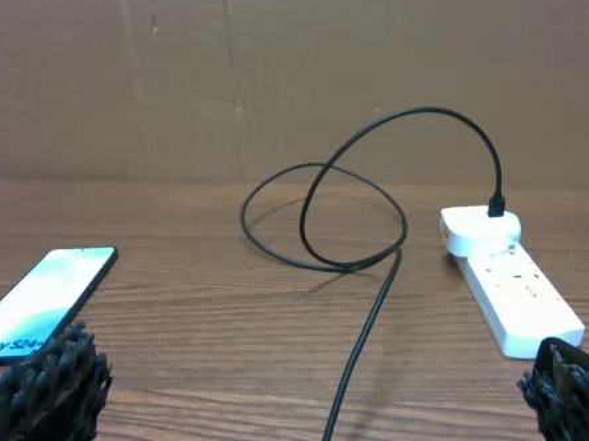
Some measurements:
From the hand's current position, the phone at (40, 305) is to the left.
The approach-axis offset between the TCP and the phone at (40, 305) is 23.6 centimetres.
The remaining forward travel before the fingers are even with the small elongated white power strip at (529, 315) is 19.7 centimetres.
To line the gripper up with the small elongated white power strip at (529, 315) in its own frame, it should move 15.8 centimetres to the right and 15.0 centimetres down.
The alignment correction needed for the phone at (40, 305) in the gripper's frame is 25.6 centimetres to the left and 17.5 centimetres down.
